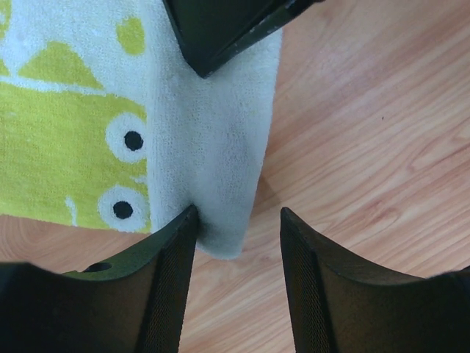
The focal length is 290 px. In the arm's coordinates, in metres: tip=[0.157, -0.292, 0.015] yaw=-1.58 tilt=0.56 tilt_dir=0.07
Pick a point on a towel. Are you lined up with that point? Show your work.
Towel: pixel (118, 139)
Spot straight below the gripper: (237, 218)
Offset right in the picture ≈ -0.055 m
Offset up in the picture ≈ 0.041 m
Picture right, in the arm's axes = (cos(yaw), sin(yaw)) = (cos(-1.58), sin(-1.58)) = (-0.009, -1.000)
Picture up, in the arm's axes = (-sin(yaw), cos(yaw)) = (1.000, -0.009)
Move = offset right × picture right + offset up × picture up = -0.055 × (-0.009, -1.000) + 0.041 × (1.000, -0.009) = (0.041, 0.055) m
Goal = tip + move = (0.157, -0.292) + (0.041, 0.055) = (0.198, -0.237) m
Distance to move = √(0.041² + 0.055²) = 0.069 m
Lined up (within 0.02 m)? 0.069 ≥ 0.02, so no
